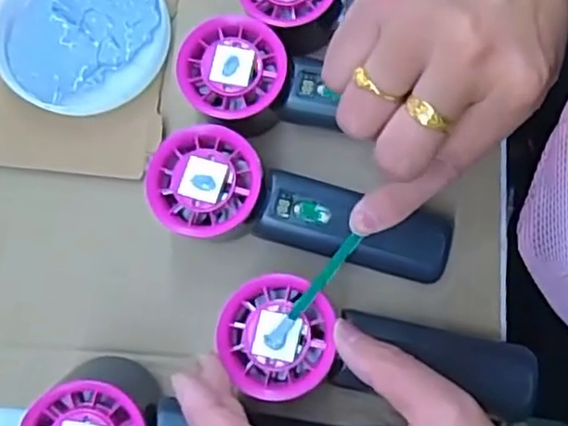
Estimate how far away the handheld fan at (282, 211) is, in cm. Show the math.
Opposite edges: (145, 172), (452, 232)
True span ≈ 16.7 cm
Apparent span = √((452 - 145)² + (232 - 172)²) = 313 px
Focal length ≈ 660 px
Depth = focal length × true span / apparent span = 660 × 16.7 / 313 = 35.2 cm
